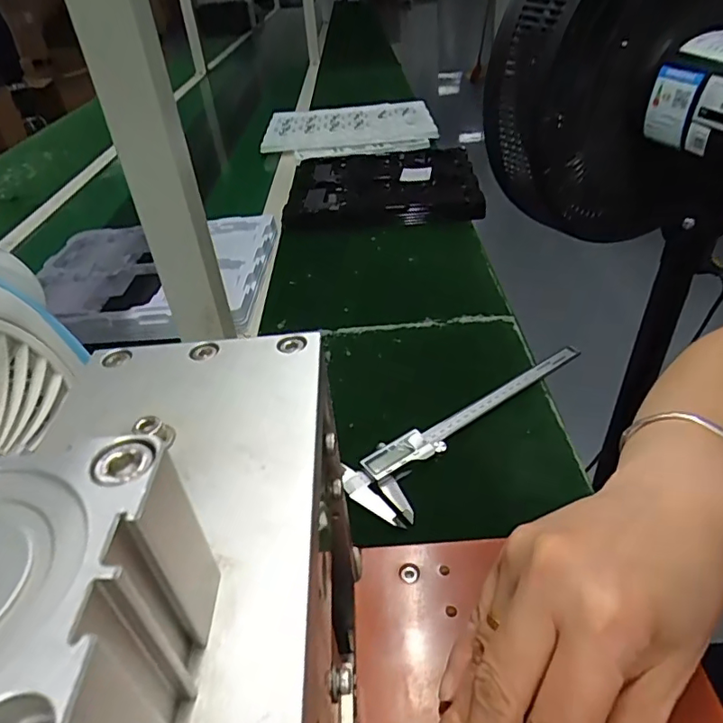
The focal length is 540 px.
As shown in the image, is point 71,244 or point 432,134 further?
point 432,134

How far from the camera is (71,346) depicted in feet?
1.193

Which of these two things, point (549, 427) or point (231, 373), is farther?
point (549, 427)

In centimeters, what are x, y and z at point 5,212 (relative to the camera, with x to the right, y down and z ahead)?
(-66.9, -28.0, 101.2)

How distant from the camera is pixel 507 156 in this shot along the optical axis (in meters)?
0.550

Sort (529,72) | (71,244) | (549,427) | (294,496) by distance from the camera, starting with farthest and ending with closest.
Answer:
(71,244)
(529,72)
(549,427)
(294,496)

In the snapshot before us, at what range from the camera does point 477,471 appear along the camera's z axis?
44.3 cm

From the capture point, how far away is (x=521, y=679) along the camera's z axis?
0.172m

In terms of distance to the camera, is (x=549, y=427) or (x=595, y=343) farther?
(x=595, y=343)

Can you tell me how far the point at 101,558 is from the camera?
74 millimetres

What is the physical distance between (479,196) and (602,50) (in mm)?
358

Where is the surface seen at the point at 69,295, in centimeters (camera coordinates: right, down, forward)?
(-36.8, -8.4, 68.0)

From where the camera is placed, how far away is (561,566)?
175mm

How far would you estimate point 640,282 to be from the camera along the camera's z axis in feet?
3.048

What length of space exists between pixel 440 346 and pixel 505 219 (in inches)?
12.46

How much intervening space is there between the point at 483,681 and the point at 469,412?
1.057 feet

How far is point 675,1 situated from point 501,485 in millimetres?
455

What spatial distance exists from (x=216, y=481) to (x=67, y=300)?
0.631 m

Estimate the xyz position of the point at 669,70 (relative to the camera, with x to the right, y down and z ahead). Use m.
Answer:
(0.264, -0.250, 0.462)

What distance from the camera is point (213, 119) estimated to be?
2.168m

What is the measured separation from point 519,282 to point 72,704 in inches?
37.29

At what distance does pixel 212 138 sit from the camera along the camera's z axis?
224.5cm

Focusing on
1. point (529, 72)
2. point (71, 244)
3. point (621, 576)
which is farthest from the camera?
point (71, 244)
